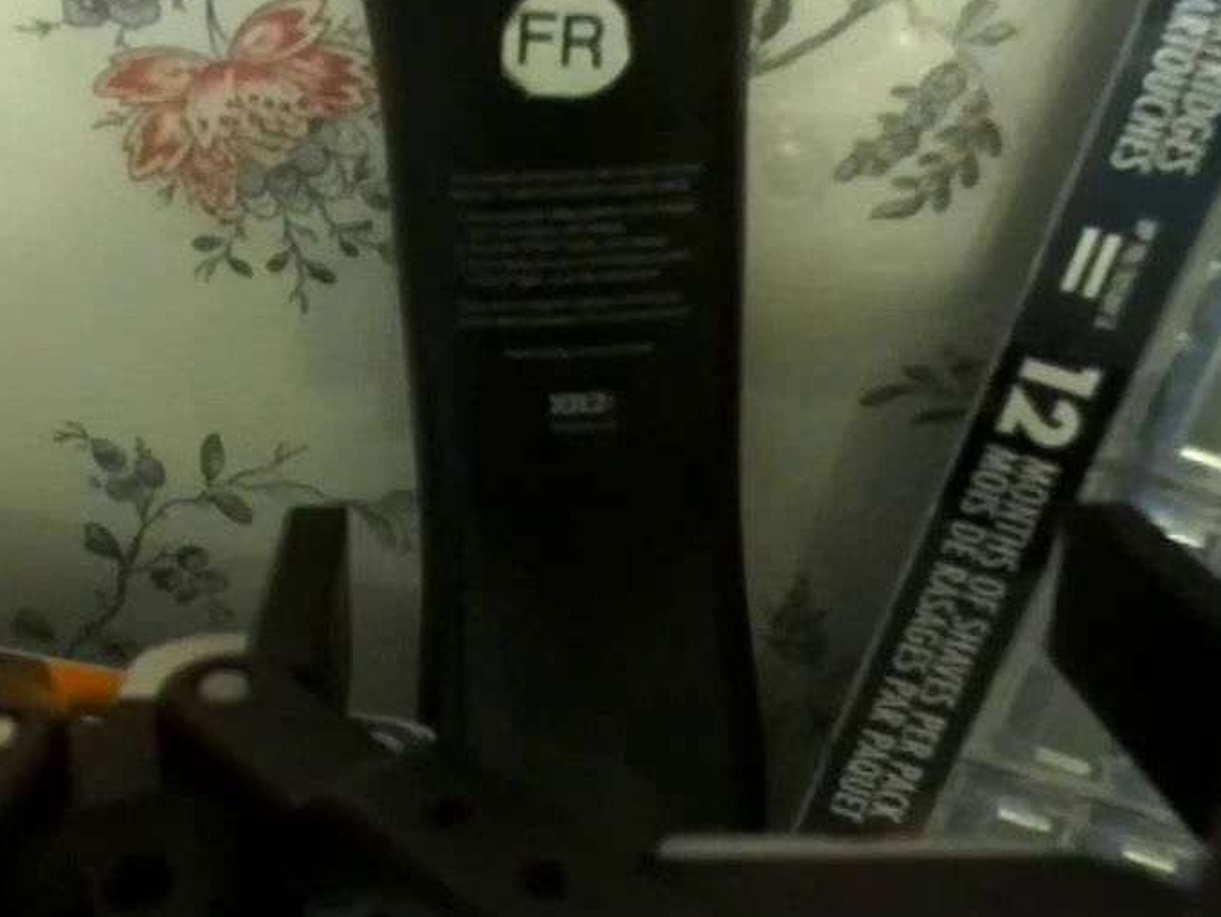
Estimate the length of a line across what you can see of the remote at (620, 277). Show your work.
Physical size ≈ 4.3 cm
Opposite edges: (401, 278), (741, 277)
Size in the image = √((741 − 401)² + (278 − 277)²) = 340 px
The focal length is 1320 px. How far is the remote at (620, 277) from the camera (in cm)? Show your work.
Depth = focal length × physical size ÷ size in the image = 1320 × 4.3 ÷ 340 = 16.7 cm
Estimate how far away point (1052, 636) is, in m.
0.162
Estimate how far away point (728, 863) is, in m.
0.094
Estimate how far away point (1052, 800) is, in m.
0.185
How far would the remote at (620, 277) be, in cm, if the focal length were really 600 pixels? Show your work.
Depth = focal length × physical size ÷ size in the image = 600 × 4.3 ÷ 340 = 7.6 cm
